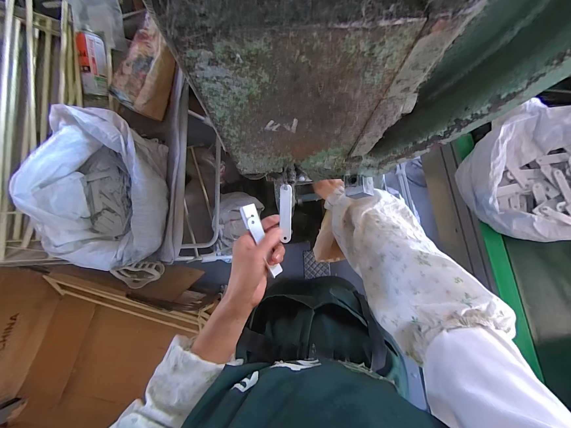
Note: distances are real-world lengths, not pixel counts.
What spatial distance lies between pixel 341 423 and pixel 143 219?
1.870 ft

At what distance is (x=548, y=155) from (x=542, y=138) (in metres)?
0.05

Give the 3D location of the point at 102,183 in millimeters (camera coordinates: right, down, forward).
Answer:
(-505, -85, 670)

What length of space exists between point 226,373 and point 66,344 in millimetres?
1417

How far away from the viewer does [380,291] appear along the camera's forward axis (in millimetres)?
359

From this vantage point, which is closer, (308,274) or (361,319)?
(361,319)

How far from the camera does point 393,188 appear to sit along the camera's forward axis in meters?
1.40

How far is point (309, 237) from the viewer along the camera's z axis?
127.3cm

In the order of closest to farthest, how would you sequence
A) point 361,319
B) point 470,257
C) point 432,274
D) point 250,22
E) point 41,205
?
point 250,22 → point 432,274 → point 361,319 → point 41,205 → point 470,257

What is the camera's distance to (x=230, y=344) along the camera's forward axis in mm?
339

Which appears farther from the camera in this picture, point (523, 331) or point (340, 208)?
point (523, 331)

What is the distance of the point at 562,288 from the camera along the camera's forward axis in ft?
2.37

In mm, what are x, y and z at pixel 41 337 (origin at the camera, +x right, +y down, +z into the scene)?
(-1142, 579, 1136)

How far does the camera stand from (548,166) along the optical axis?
523 millimetres

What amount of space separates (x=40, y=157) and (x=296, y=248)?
39.02 inches

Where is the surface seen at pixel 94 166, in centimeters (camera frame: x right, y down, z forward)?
(-52.5, -13.1, 66.9)

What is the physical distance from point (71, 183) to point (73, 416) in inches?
51.48

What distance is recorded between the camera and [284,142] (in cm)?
14.5

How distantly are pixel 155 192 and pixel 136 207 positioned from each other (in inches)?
2.13

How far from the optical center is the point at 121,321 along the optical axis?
1.26 meters

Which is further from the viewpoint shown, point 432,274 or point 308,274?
point 308,274

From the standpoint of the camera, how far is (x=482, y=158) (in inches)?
20.72

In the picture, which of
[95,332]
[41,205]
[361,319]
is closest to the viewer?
[361,319]
